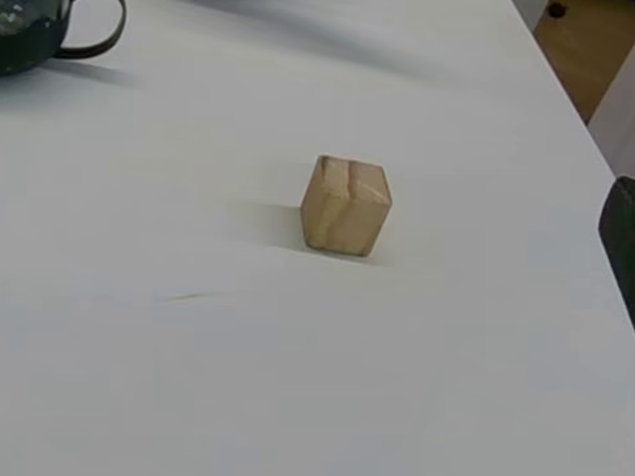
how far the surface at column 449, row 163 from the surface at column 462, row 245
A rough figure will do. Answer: about 7 centimeters
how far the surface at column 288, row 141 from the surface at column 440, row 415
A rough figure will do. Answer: about 15 centimeters
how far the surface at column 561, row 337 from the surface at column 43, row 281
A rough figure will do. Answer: about 19 centimeters
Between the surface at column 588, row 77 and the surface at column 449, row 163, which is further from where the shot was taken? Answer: the surface at column 588, row 77
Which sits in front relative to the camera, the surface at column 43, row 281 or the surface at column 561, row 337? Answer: the surface at column 43, row 281
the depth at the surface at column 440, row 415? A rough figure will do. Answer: about 28 centimeters
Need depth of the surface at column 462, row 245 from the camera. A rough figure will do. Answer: about 36 centimeters
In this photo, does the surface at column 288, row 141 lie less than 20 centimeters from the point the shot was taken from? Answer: nope
